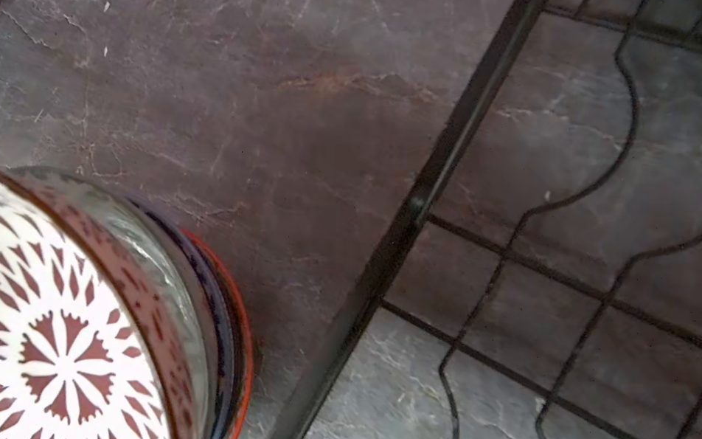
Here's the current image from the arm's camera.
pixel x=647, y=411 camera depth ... 21.4 centimetres
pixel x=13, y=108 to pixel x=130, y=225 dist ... 23.4 centimetres
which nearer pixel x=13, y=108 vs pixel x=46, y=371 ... pixel x=46, y=371
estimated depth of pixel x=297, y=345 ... 23.3 centimetres
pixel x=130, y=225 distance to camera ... 12.9 centimetres
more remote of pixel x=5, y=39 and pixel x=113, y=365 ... pixel x=5, y=39
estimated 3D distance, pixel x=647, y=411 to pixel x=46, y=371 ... 21.3 centimetres
